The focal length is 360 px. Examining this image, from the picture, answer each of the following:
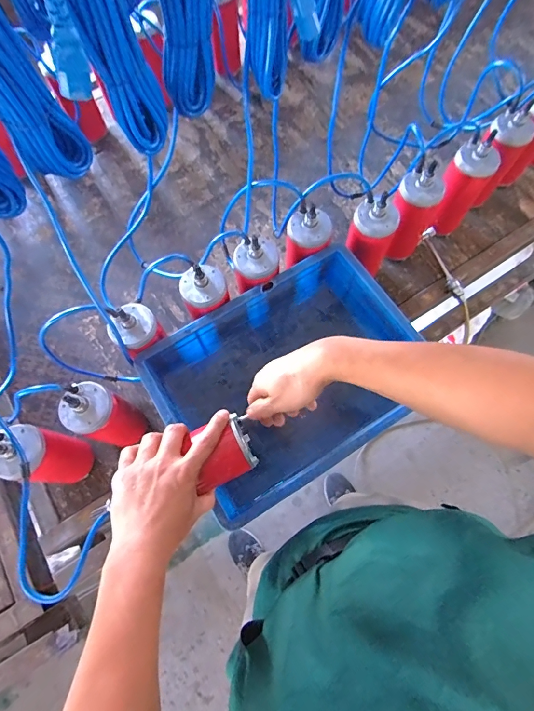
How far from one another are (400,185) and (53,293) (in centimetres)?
71.5

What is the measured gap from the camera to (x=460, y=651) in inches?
8.42

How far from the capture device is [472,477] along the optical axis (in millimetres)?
1329

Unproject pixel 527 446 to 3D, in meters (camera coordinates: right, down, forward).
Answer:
(0.244, 0.086, 0.346)

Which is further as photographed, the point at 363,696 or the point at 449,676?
the point at 363,696

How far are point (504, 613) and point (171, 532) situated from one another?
0.289 meters

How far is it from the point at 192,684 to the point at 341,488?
79.6cm

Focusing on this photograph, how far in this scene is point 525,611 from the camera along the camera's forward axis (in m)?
0.213

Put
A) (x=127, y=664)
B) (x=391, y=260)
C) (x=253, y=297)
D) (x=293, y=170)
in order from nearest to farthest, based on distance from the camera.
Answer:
(x=127, y=664) → (x=253, y=297) → (x=391, y=260) → (x=293, y=170)

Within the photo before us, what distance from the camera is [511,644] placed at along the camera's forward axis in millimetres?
200

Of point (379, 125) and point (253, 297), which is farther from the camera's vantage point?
point (379, 125)

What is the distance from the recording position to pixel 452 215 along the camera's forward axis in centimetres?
78.2

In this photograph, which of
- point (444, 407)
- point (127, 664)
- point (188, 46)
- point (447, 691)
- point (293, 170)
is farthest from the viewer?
point (293, 170)

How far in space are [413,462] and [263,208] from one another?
1.089 m

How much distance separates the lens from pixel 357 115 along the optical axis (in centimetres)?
92.6

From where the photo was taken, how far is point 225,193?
852 millimetres

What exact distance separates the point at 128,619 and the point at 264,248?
50.6 cm

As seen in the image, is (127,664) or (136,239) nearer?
(127,664)

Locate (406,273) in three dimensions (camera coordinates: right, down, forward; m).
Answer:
(0.292, -0.172, 0.775)

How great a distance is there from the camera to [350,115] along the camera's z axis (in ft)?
2.979

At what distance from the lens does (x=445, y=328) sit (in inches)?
28.16

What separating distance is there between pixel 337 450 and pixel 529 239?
2.232 ft

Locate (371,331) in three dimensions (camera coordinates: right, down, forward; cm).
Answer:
(18.9, -4.2, 66.8)
